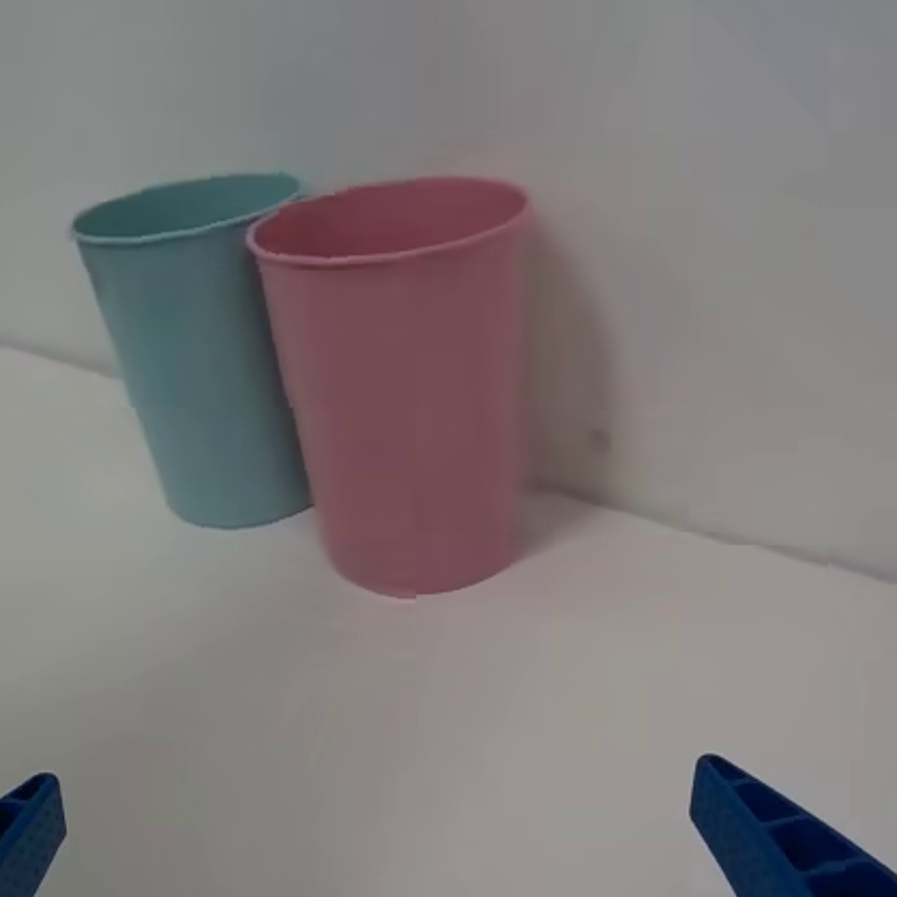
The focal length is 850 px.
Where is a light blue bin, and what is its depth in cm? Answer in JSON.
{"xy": [213, 376], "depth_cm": 57.0}
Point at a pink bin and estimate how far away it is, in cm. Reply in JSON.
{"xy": [413, 393], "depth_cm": 46.8}
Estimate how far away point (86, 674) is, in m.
0.527
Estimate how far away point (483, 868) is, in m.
0.384
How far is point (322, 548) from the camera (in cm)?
60.8
